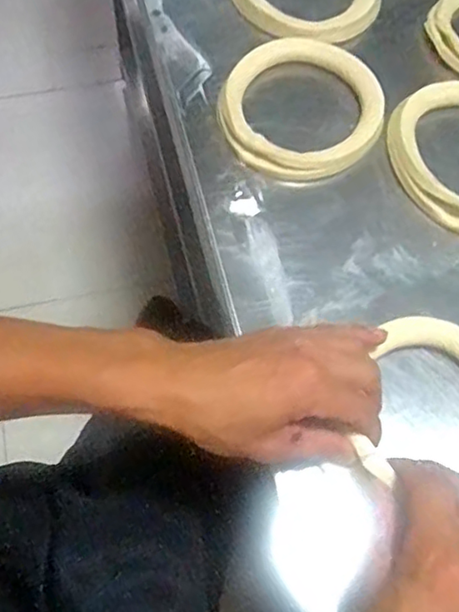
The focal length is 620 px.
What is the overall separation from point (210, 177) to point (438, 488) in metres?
0.287

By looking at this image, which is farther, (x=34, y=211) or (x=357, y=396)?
(x=34, y=211)

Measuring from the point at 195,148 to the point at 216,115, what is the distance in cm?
3.4

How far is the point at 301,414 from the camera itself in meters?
0.343

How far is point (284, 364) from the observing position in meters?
0.342

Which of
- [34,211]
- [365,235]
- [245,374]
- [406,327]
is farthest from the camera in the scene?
[34,211]

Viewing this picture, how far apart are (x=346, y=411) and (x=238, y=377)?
2.64 inches

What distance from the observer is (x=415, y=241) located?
485mm

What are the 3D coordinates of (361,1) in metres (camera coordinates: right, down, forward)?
(0.121, -0.280, 0.587)

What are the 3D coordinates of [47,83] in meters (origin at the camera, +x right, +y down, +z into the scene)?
(-0.454, -0.555, 1.537)

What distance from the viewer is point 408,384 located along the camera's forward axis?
437 millimetres

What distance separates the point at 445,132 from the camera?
53.4 centimetres

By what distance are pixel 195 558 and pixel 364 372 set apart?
266mm

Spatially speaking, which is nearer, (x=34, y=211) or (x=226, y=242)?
(x=226, y=242)

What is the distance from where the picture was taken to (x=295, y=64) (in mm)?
549

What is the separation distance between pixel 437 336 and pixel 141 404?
0.690 feet

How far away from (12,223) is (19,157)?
167 millimetres

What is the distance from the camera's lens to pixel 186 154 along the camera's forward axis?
1.687 ft

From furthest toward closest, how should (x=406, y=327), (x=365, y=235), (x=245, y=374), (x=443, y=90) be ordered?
(x=443, y=90) > (x=365, y=235) > (x=406, y=327) > (x=245, y=374)

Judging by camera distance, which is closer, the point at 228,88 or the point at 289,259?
the point at 289,259

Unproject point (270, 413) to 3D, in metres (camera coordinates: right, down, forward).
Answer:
(0.022, 0.059, 0.343)

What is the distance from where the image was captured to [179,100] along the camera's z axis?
533 millimetres

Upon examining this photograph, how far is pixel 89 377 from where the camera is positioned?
13.51 inches
